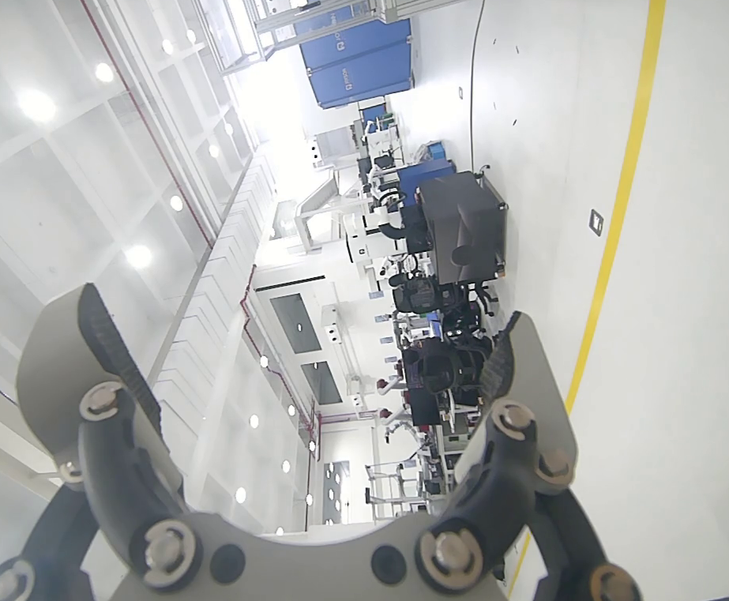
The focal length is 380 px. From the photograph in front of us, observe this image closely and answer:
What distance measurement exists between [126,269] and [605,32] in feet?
17.914

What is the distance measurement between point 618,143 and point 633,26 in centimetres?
40.7

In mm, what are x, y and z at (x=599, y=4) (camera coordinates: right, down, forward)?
(885, -1108, 1424)

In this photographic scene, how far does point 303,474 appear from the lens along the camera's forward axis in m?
7.696

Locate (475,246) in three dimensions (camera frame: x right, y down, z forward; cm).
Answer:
(91.2, -44.4, 323.6)

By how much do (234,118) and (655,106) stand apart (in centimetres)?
769.0

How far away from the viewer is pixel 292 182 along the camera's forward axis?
23.910 ft

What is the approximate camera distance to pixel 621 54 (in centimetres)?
138.5

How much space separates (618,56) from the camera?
1402 mm

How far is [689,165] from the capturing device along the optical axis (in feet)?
3.839

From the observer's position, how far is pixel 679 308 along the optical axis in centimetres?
132.9

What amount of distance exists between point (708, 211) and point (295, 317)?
634.2 cm

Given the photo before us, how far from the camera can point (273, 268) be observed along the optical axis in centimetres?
662.2

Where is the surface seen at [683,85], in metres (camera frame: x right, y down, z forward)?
(0.928, -0.622, 1.125)

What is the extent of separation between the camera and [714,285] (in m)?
1.153

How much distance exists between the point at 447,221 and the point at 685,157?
2111mm

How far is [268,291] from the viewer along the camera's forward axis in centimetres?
668.5
